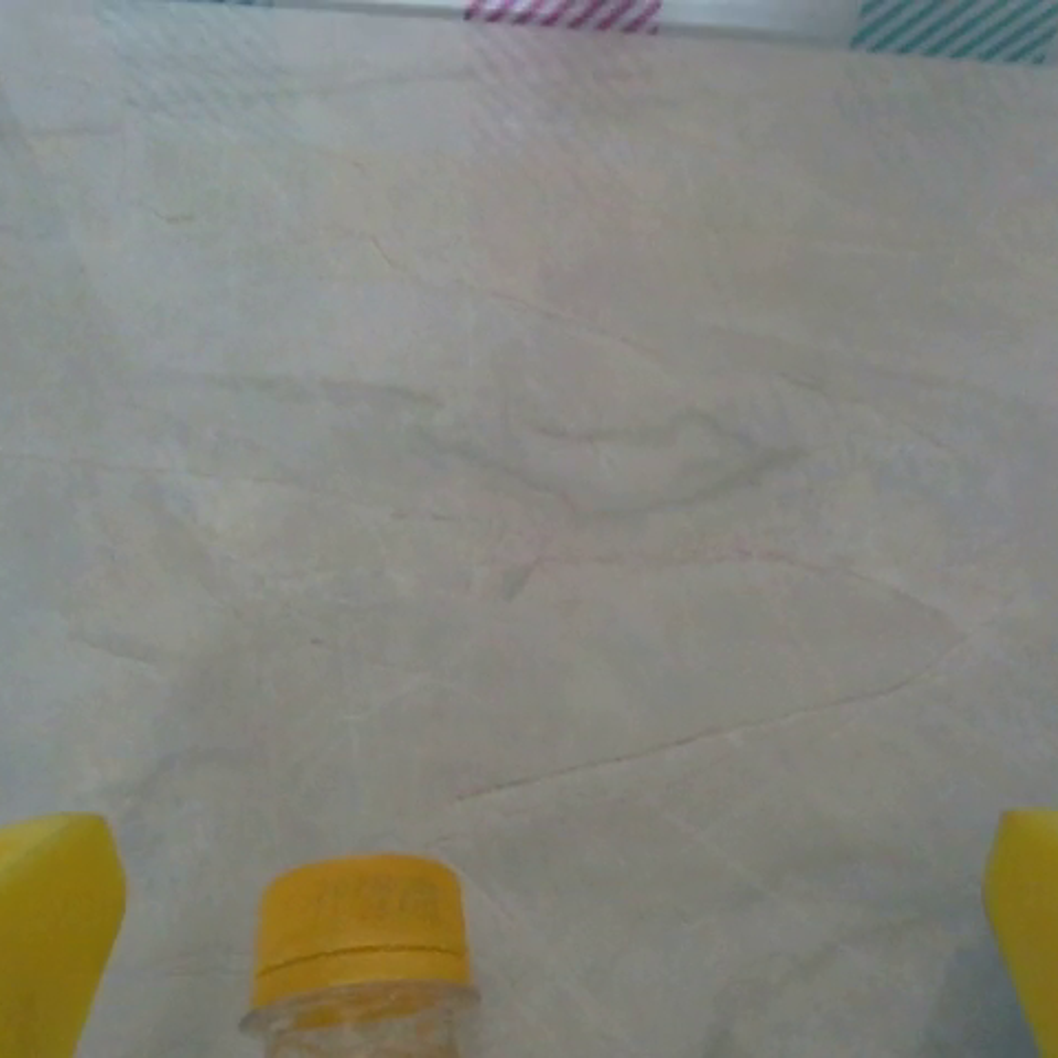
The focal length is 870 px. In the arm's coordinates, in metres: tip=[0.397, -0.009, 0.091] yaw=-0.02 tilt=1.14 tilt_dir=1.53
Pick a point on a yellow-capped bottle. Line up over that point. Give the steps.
Yellow-capped bottle: at (362, 955)
Going straight down, the gripper lands at: (527, 999)
Gap right in the picture ≈ -0.023 m
Gap up in the picture ≈ -0.002 m
Picture right, in the arm's axes = (cos(yaw), sin(yaw)) = (cos(-0.02), sin(-0.02)) = (1.000, -0.020)
Picture up, in the arm's axes = (-sin(yaw), cos(yaw)) = (0.020, 1.000)
Move = gap right · picture right + gap up · picture up = -0.023 · (1.000, -0.020) + (-0.002) · (0.020, 1.000) = (-0.023, -0.002) m
Goal = tip + move = (0.397, -0.009) + (-0.023, -0.002) = (0.374, -0.011) m
Length of the move = √((-0.023)² + (-0.002)²) = 0.023 m
Lined up before the move (within 0.02 m)? 0.023 ≥ 0.02, so no
